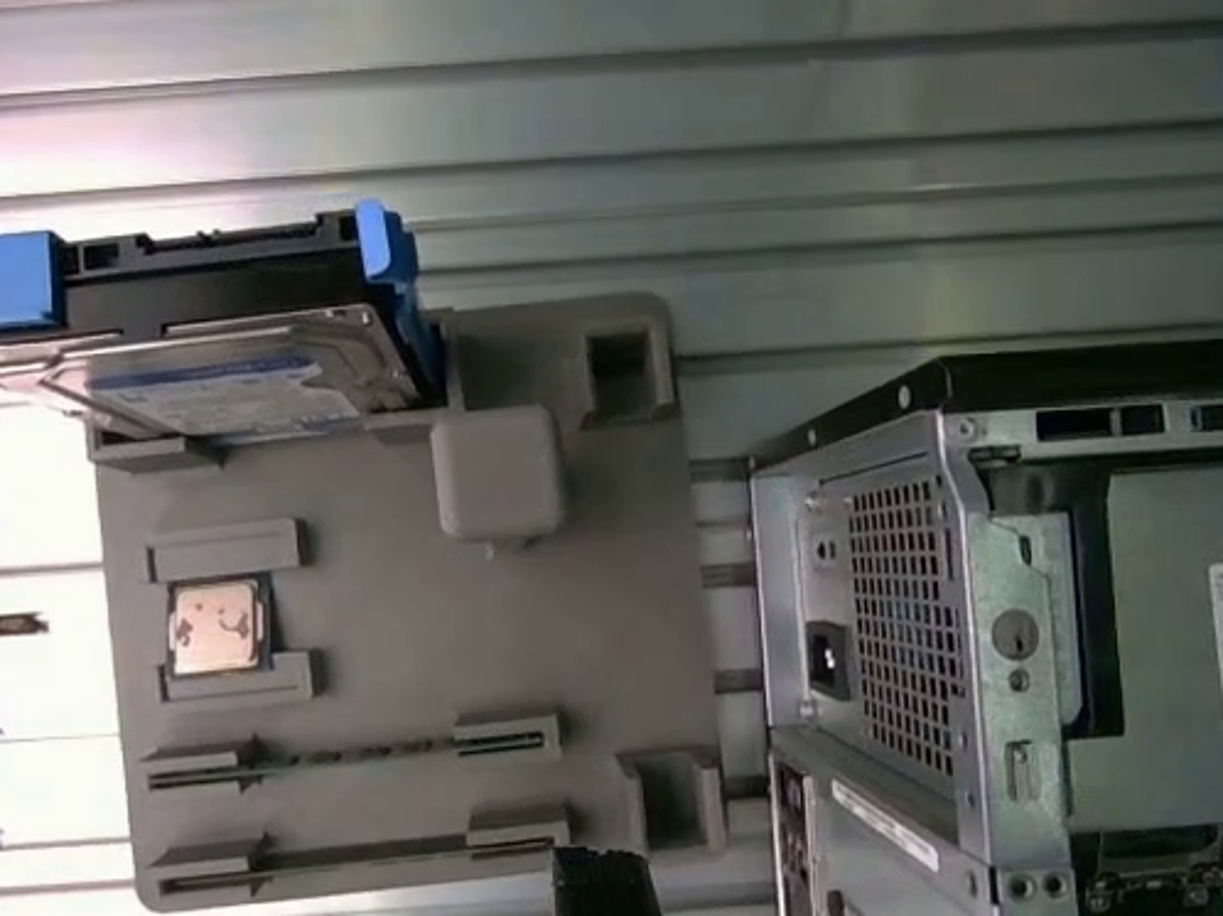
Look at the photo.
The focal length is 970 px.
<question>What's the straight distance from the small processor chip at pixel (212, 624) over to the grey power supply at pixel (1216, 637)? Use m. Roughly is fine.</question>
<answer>Around 0.30 meters.</answer>
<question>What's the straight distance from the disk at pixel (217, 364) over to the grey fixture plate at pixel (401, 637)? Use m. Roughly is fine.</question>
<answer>Around 0.14 meters.</answer>
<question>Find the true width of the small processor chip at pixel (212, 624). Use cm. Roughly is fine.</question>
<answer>Probably around 3 centimeters.</answer>
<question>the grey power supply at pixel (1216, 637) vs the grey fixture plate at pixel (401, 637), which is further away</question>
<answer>The farther one is the grey fixture plate.</answer>
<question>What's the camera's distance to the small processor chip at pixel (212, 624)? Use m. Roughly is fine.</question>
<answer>Somewhere near 0.35 meters.</answer>
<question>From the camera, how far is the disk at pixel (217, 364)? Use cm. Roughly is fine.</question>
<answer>Depth: 24 centimeters.</answer>
